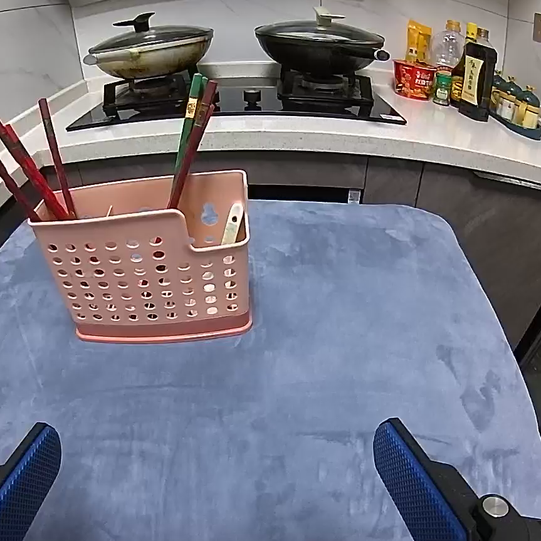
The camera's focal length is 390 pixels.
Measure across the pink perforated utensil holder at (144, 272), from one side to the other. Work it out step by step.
Physical size ~ 16.0 cm
Edges: (135, 179), (151, 342)
Size in pixels = sqrt((151 - 135)**2 + (342 - 179)**2) = 164 px
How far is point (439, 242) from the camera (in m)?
0.474
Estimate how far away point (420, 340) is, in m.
0.361
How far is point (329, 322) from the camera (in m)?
0.388
